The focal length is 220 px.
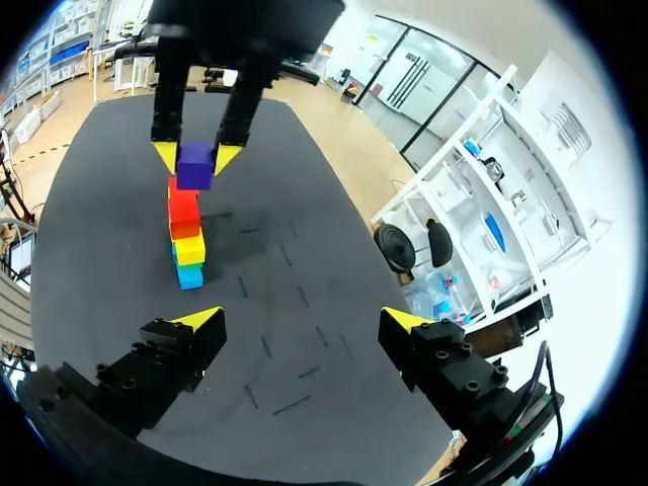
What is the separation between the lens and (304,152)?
52.1 cm

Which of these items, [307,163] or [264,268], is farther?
[307,163]

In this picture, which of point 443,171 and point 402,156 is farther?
point 402,156

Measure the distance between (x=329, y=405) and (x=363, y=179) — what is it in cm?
201.2

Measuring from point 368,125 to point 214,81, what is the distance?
237.5 centimetres

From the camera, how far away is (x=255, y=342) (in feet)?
0.811

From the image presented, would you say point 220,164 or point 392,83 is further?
point 392,83

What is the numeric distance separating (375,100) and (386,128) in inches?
21.27

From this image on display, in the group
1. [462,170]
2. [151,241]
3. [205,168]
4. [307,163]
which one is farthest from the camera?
[462,170]

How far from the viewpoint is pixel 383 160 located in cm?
250.1

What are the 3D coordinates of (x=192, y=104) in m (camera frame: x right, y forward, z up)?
(-0.330, 0.452, 0.370)

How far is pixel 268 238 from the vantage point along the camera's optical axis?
343 mm

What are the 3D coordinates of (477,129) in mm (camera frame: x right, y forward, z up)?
(1415, 1226, 907)

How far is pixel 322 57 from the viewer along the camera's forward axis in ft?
8.778

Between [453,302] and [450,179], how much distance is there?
2.517 ft

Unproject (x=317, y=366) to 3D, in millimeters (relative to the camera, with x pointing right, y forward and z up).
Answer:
(10, 262, -183)

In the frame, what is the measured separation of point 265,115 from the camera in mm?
554

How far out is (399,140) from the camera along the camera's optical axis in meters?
2.893

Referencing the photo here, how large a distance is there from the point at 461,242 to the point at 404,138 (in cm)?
236.0

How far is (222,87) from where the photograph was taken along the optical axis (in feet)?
5.539

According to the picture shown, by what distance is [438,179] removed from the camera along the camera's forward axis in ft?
3.914

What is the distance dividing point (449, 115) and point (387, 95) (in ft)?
3.570

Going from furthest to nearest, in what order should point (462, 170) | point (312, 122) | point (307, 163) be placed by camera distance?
point (312, 122)
point (462, 170)
point (307, 163)
